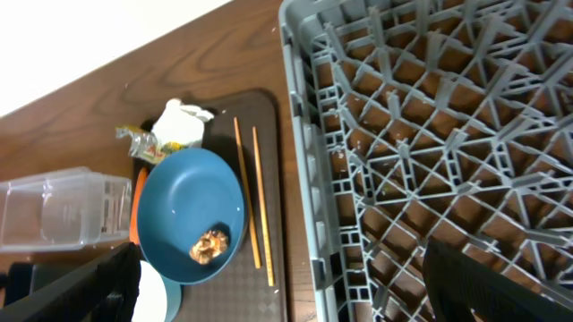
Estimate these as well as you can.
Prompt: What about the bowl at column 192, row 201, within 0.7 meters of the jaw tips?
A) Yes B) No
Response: A) Yes

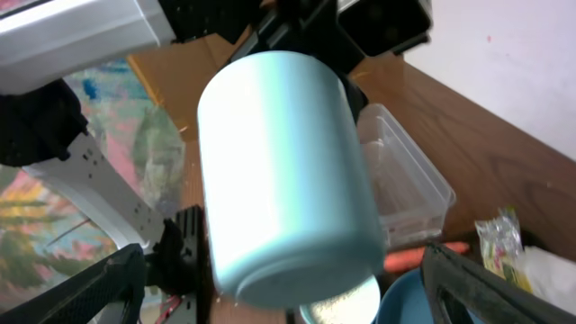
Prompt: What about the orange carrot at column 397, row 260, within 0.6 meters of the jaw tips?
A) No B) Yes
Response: B) Yes

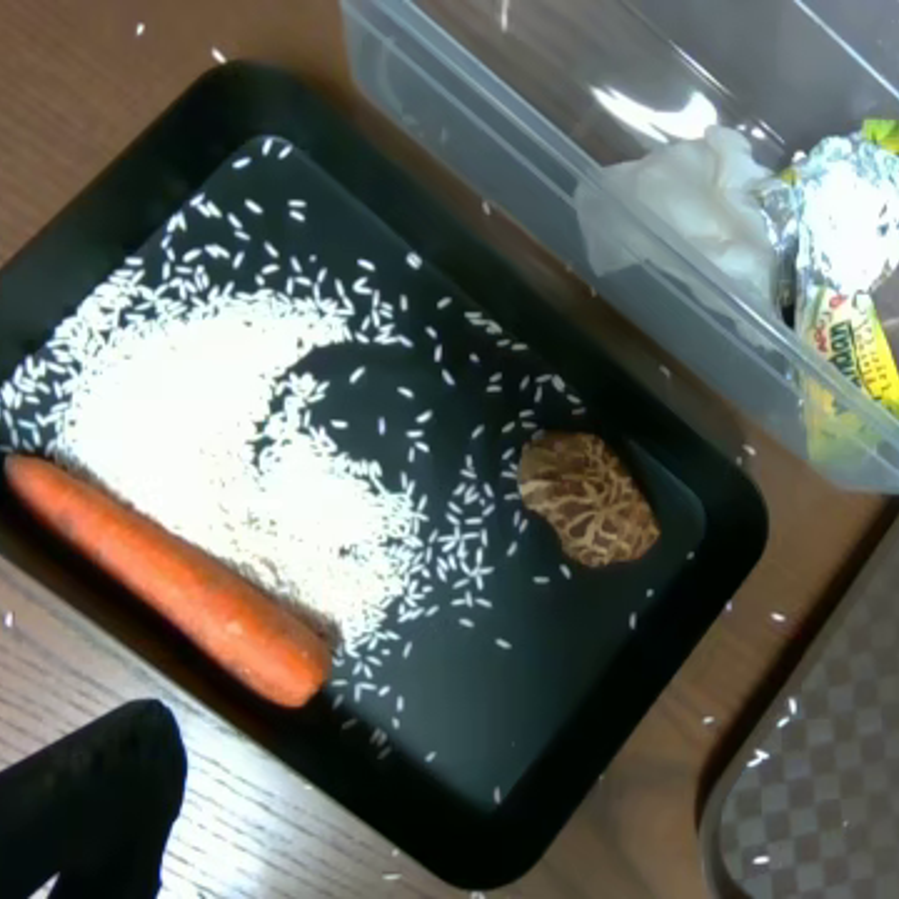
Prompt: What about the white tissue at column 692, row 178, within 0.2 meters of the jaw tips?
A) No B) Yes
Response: A) No

